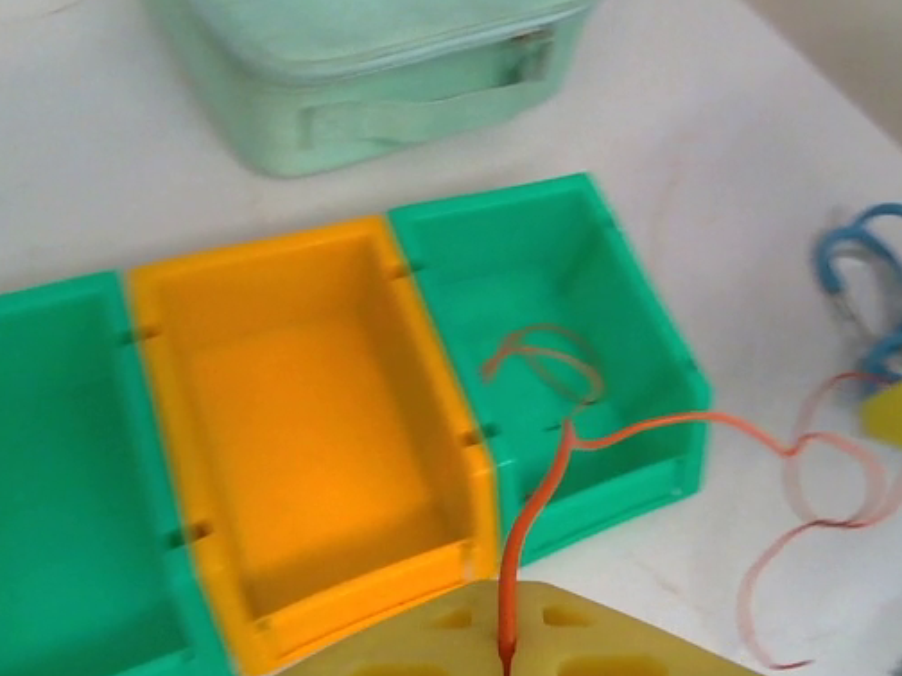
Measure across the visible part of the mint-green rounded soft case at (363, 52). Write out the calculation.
True size ≈ 25.1 cm
Opposite edges: (176, 52), (571, 52)
Size in pixels = 571 - 176 = 395 px
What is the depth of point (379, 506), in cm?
36.2
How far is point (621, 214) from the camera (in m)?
0.49
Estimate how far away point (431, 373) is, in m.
0.32
